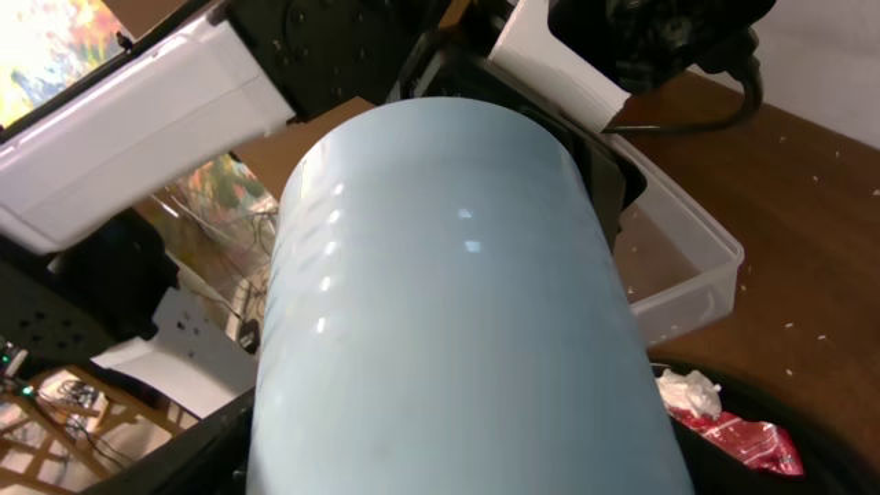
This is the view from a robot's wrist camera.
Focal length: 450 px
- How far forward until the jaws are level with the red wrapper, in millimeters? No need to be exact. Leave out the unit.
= 219
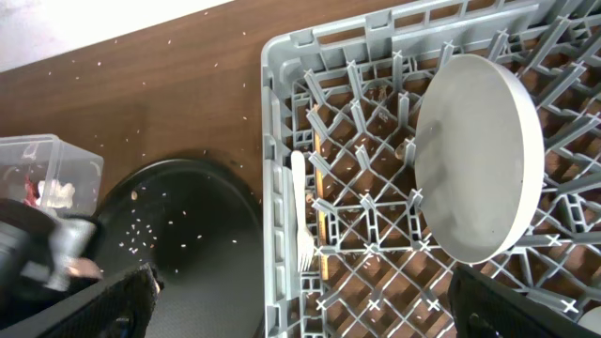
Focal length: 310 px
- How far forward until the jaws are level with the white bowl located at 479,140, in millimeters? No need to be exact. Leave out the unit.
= 168
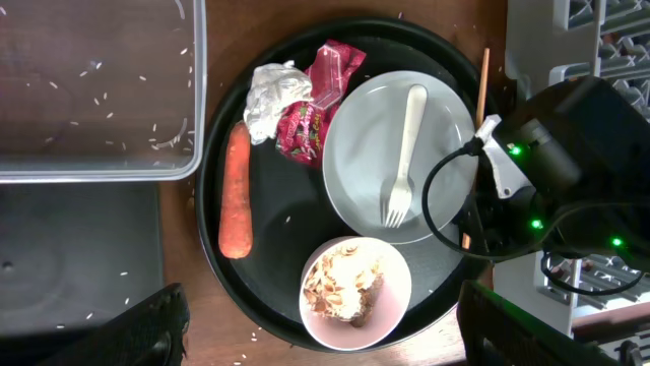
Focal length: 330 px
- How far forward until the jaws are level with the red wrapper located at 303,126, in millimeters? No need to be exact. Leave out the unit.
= 257
